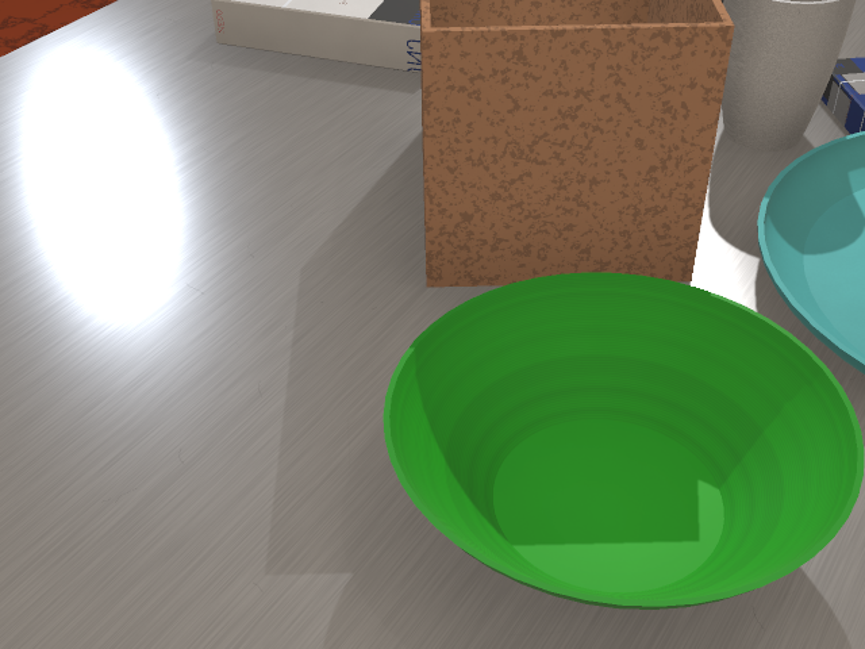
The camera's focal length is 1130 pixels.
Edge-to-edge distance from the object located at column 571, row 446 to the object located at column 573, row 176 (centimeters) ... 4 cm
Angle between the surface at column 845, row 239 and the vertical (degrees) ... 90°
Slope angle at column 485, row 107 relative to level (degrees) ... 90°
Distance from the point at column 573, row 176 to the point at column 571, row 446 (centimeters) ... 10 cm
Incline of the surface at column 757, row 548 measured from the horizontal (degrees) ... 48°
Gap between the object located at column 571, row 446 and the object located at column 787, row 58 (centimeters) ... 15 cm
